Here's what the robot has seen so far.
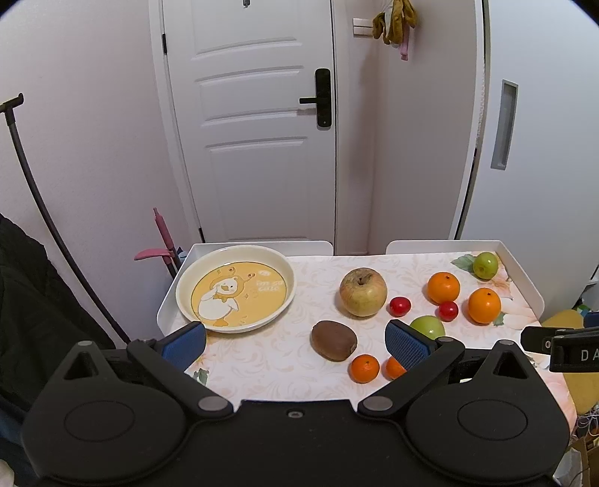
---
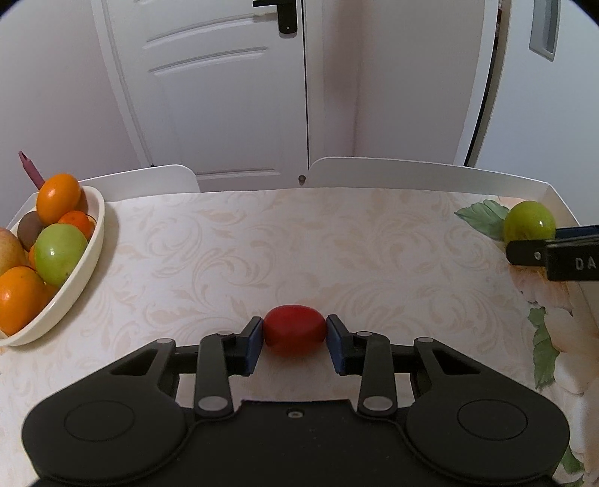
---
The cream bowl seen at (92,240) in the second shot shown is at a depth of 0.184 meters.
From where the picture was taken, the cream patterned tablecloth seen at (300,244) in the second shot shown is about 0.214 meters away.
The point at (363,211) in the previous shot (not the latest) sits 1.450 meters from the camera.
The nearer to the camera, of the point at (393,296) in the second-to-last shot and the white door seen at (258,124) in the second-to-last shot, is the point at (393,296) in the second-to-last shot.
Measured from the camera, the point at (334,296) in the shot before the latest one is 0.459 meters away.
